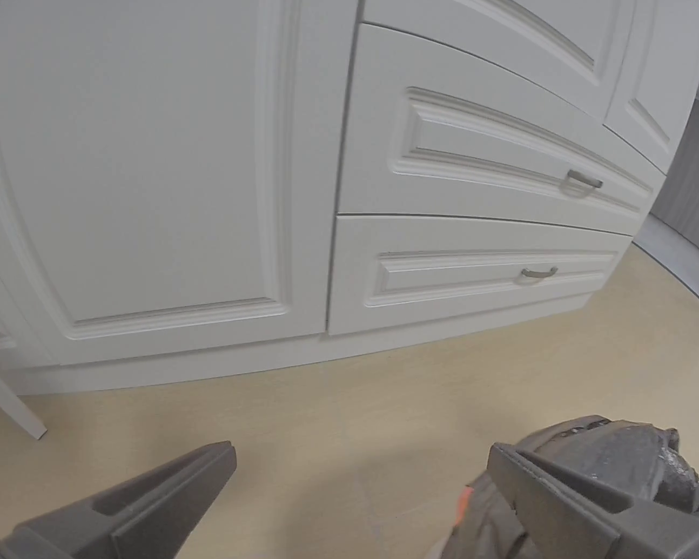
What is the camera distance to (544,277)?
49.7 centimetres

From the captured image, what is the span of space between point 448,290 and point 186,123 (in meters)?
0.397

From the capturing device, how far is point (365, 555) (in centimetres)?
22.7

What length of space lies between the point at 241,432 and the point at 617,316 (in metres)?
1.097

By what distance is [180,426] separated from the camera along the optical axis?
1.079 feet

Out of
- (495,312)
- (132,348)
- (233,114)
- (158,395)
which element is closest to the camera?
(233,114)

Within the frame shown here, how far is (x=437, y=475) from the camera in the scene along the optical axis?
1.030 feet

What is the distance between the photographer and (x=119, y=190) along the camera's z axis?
0.208 meters

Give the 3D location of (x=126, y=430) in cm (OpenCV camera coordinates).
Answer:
(-32.9, 20.9, 30.4)

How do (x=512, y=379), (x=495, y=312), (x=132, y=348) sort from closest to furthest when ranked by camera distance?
(x=132, y=348), (x=512, y=379), (x=495, y=312)

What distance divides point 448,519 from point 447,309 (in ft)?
1.034

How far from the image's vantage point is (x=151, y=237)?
244 millimetres

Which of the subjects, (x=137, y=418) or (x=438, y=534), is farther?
(x=137, y=418)

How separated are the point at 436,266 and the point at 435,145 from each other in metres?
0.169

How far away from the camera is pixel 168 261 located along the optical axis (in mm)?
264

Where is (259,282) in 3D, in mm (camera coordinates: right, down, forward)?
(-103, 2, 314)

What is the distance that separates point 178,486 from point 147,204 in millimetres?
253

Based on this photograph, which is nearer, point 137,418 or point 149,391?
point 137,418

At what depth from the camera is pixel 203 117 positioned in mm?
202

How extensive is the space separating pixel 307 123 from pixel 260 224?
106 mm

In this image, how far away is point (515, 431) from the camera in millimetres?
370

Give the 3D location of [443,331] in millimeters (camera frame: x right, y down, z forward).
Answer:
(178, 98, 508)
